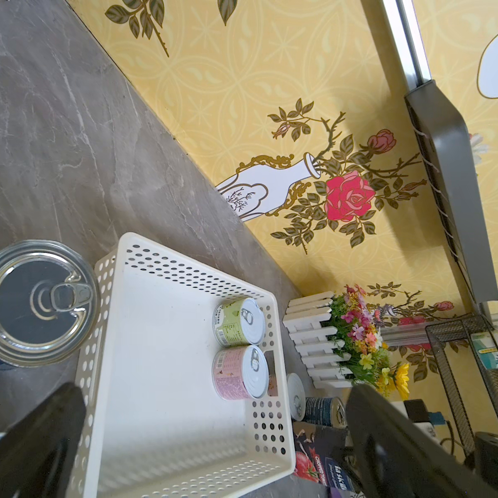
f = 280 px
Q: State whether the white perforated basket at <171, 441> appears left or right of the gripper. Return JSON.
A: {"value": "left"}
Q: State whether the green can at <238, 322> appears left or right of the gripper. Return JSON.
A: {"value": "right"}
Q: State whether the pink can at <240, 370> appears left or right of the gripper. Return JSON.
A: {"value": "right"}
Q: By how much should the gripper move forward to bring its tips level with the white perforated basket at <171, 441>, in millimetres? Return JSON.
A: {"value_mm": 152}
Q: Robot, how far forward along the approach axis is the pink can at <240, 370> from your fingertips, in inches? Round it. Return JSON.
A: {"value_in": 9}
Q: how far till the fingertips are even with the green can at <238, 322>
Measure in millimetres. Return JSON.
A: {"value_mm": 295}
